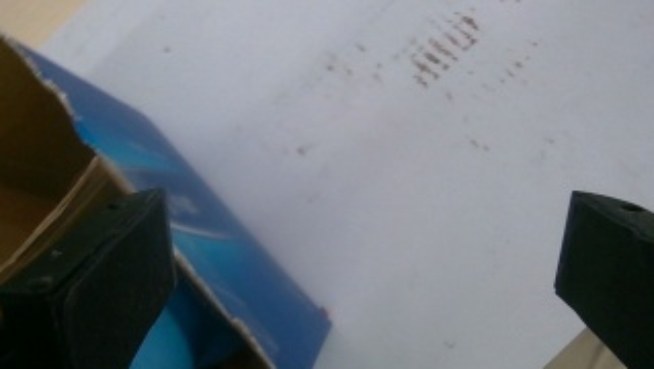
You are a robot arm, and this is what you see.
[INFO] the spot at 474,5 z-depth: 0.389 m.
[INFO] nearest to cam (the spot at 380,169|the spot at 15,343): The spot at 15,343.
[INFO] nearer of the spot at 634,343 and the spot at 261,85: The spot at 634,343.
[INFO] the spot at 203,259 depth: 0.236 m.
